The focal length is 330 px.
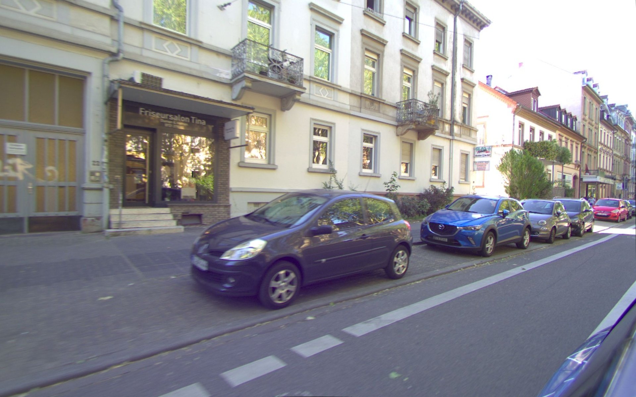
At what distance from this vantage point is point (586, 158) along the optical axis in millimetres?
41206

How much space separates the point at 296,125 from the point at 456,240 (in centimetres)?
676

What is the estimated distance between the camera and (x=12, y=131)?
7.32 meters

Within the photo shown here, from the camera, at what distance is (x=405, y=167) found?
17.5 m

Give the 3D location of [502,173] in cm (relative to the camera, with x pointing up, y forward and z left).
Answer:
(162, 2621, -1506)

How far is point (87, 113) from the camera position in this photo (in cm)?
799

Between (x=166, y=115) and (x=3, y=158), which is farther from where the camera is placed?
(x=166, y=115)

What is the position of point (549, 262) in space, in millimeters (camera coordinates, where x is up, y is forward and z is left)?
(-1524, 7725, -5542)

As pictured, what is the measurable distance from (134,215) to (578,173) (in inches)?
1873

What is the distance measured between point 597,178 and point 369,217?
46771 mm

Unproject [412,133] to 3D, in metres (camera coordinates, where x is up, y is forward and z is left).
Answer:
(3.02, 16.94, -5.10)

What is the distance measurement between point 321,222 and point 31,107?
742 centimetres

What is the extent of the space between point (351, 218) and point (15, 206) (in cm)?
762

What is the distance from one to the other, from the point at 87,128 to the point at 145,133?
4.71ft

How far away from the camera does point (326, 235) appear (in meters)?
4.63

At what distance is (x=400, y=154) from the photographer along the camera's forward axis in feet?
53.5

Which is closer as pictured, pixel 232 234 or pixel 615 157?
pixel 232 234

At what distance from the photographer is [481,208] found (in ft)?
29.7

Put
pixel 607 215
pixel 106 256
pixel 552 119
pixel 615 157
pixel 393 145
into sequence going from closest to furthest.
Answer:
1. pixel 106 256
2. pixel 393 145
3. pixel 607 215
4. pixel 552 119
5. pixel 615 157

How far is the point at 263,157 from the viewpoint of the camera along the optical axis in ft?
37.6

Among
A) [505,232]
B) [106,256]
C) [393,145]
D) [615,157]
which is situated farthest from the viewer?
[615,157]

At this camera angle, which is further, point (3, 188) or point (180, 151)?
point (180, 151)

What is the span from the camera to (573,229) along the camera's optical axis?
1308 centimetres
